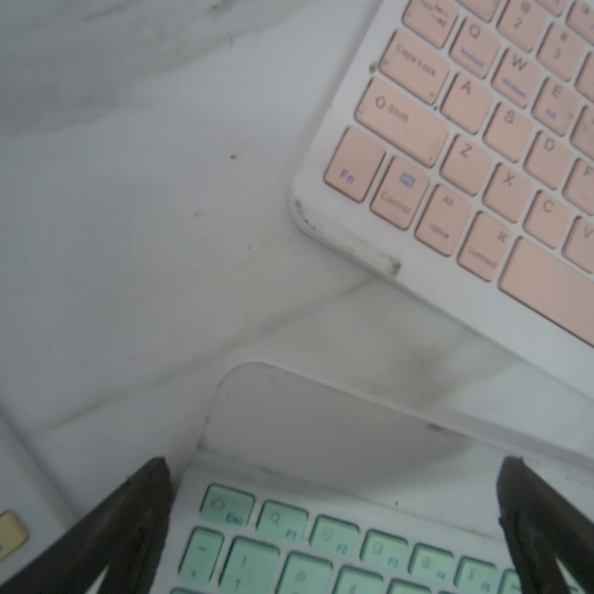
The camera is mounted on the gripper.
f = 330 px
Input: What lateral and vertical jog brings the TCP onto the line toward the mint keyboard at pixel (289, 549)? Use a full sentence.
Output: The horizontal and vertical correction to target the mint keyboard at pixel (289, 549) is 1 in left and 1 in down.
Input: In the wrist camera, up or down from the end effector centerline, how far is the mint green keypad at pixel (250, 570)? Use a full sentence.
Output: In the tool frame, the up-or-down offset from the tool line to the mint green keypad at pixel (250, 570) is 1 in down.
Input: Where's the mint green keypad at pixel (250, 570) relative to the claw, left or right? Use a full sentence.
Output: In this image, the mint green keypad at pixel (250, 570) sits on the gripper's left.
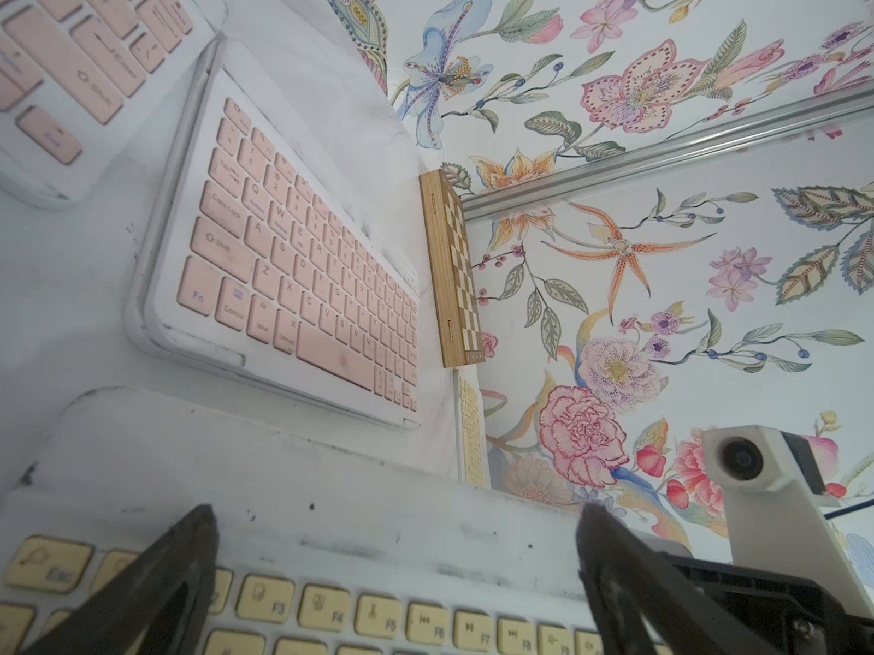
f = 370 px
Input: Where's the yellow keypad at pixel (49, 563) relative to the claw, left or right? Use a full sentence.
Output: In this image, the yellow keypad at pixel (49, 563) sits on the gripper's left.
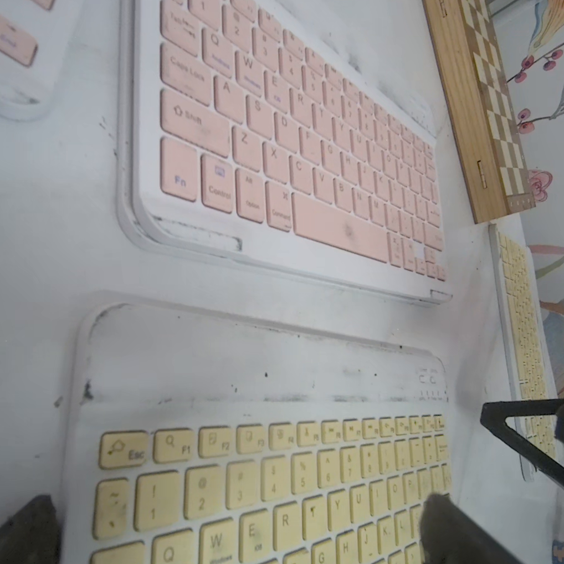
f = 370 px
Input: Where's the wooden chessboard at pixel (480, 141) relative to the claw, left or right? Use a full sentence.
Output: In this image, the wooden chessboard at pixel (480, 141) sits on the gripper's right.
